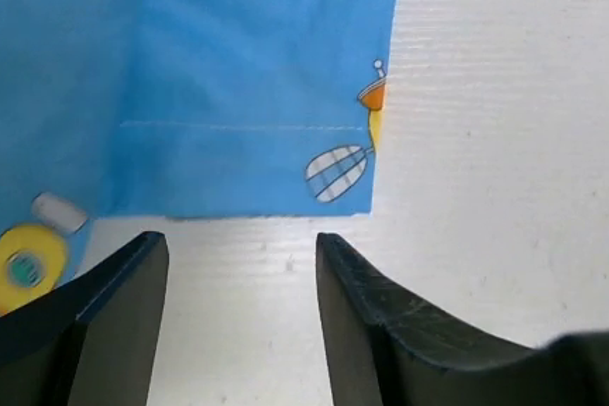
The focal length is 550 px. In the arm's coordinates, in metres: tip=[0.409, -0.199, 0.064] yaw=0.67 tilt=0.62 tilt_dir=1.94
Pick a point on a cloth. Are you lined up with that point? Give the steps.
Cloth: pixel (65, 30)
Going straight down, the gripper lands at: (221, 205)
Gap right in the picture ~ -0.041 m
Gap up in the picture ~ 0.055 m
Picture right, in the arm's axes = (cos(yaw), sin(yaw)) = (cos(0.67), sin(0.67)) = (0.784, 0.621)
Picture up, in the arm's axes = (-sin(yaw), cos(yaw)) = (-0.621, 0.784)
Move = gap right * picture right + gap up * picture up = -0.041 * (0.784, 0.621) + 0.055 * (-0.621, 0.784) = (-0.066, 0.018) m
New position = tip + move = (0.409, -0.199) + (-0.066, 0.018) = (0.343, -0.181) m
Length of the move = sqrt((-0.066)**2 + 0.018**2) = 0.068 m
Lined up (within 0.02 m)? 0.068 >= 0.02, so no
